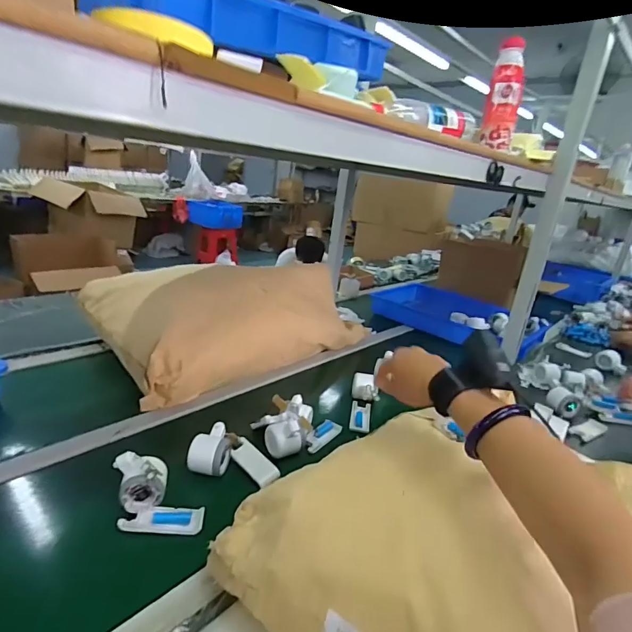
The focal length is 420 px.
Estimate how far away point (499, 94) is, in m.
0.762
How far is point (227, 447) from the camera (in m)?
0.655
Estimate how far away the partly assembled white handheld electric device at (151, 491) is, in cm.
56.9
